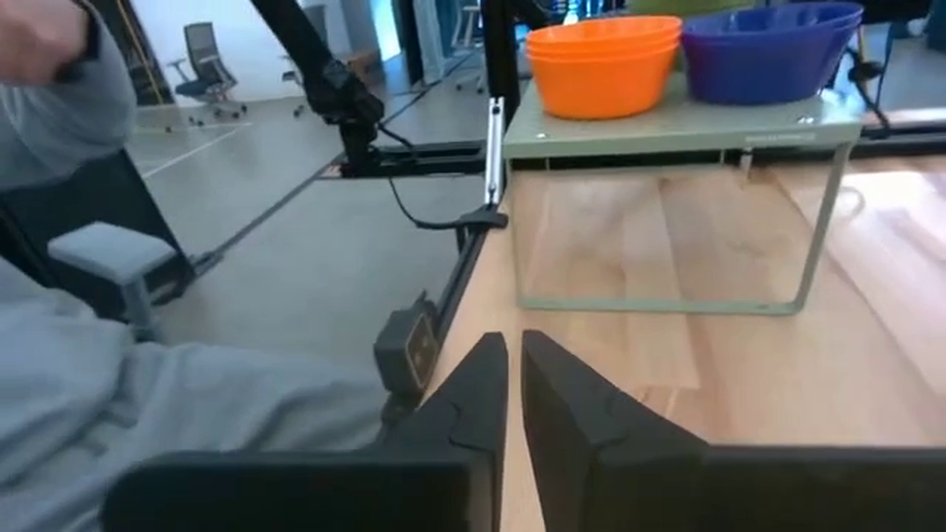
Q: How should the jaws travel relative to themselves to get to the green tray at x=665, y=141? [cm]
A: 12.6 cm to the right, 2.3 cm up, 24.8 cm forward
